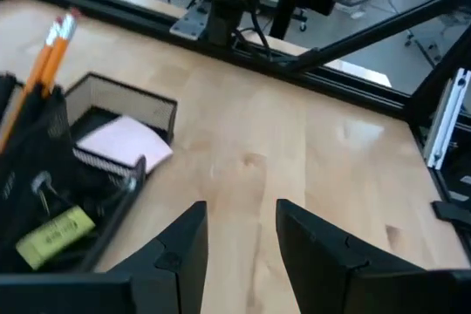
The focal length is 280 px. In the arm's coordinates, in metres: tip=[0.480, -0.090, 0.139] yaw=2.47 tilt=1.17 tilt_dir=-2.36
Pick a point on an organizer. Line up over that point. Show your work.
Organizer: at (37, 187)
Going straight down, the gripper lands: below the picture
Offset right in the picture ~ -0.114 m
Offset up in the picture ~ 0.063 m
Picture right, in the arm's axes = (cos(yaw), sin(yaw)) = (cos(2.47), sin(2.47)) = (-0.783, 0.622)
Picture up, in the arm's axes = (-sin(yaw), cos(yaw)) = (-0.622, -0.783)
Move = offset right * picture right + offset up * picture up = -0.114 * (-0.783, 0.622) + 0.063 * (-0.622, -0.783) = (0.050, -0.120) m
New position = tip + move = (0.480, -0.090) + (0.050, -0.120) = (0.530, -0.210) m
Length of the move = sqrt(0.050**2 + (-0.120)**2) = 0.130 m
Lined up before moving (within 0.02 m)? 0.130 >= 0.02, so no
